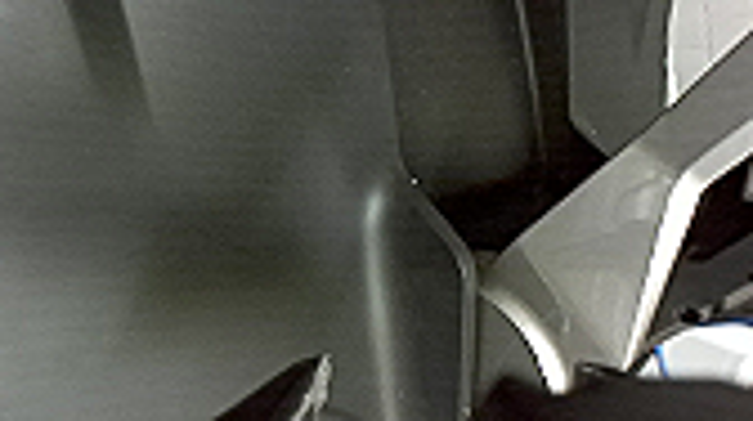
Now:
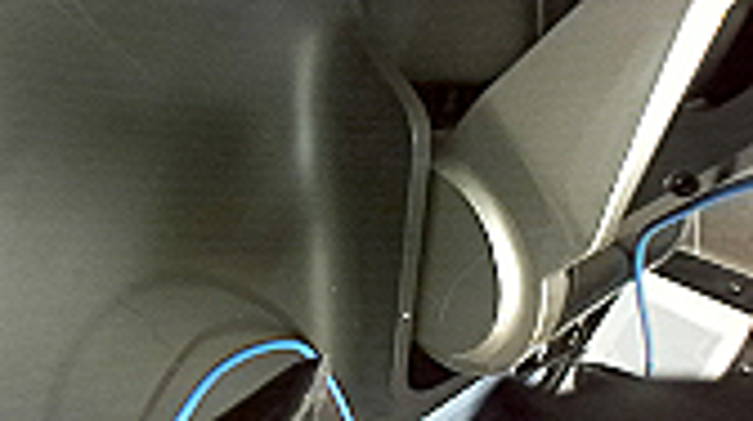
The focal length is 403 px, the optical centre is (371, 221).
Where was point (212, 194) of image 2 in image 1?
[304, 339]
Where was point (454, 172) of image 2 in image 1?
[498, 297]
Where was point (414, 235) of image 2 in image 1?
[469, 347]
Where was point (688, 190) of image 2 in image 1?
[693, 317]
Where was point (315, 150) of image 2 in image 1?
[378, 284]
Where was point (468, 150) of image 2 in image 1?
[508, 280]
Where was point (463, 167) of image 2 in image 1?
[506, 293]
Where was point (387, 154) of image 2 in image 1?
[441, 286]
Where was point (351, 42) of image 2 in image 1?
[403, 202]
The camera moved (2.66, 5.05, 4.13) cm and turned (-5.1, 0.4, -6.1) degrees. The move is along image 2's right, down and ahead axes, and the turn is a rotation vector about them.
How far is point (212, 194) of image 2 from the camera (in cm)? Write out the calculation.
Match in image 1: (304, 339)
Lens distortion: small
Without the rotation = (304, 339) rotated by (5.1, -0.4, 6.1) degrees = (292, 293)
Shift in y = 293 − 194 = 99 px
Pixels from centre = 293 − 221 = 72 px
Depth = (focal length × move down − pixels from centre × move ahead) ÷ shift = (403 × 5.05 − 72 × 4.13) ÷ 99 = (2035.15 − 297.36) ÷ 99 = 1737.79 ÷ 99 = 17.6 cm
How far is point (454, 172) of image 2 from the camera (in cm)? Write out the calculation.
Match in image 1: (498, 297)
Lens distortion: small
Without the rotation = (498, 297) rotated by (5.1, -0.4, 6.1) degrees = (486, 273)
Shift in y = 273 − 172 = 101 px
Pixels from centre = 273 − 221 = 52 px
Depth = (focal length × move down − pixels from centre × move ahead) ÷ shift = (403 × 5.05 − 52 × 4.13) ÷ 101 = (2035.15 − 214.76) ÷ 101 = 1820.39 ÷ 101 = 18.0 cm
